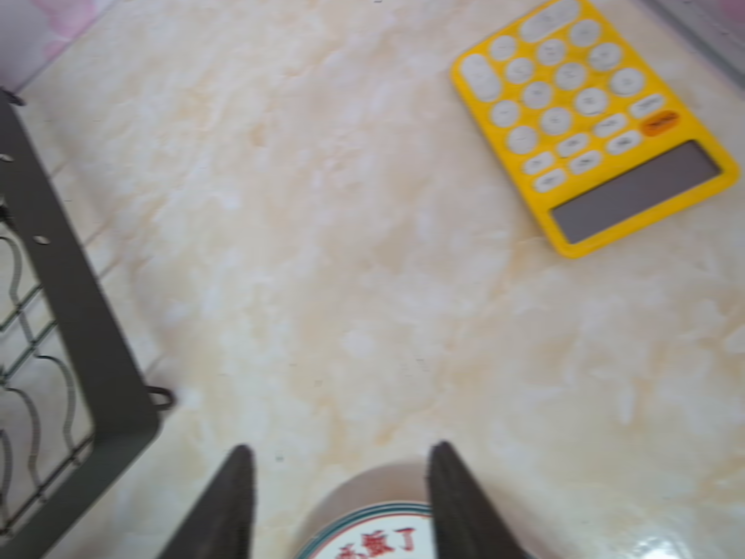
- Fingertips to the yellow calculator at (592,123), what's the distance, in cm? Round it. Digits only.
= 21
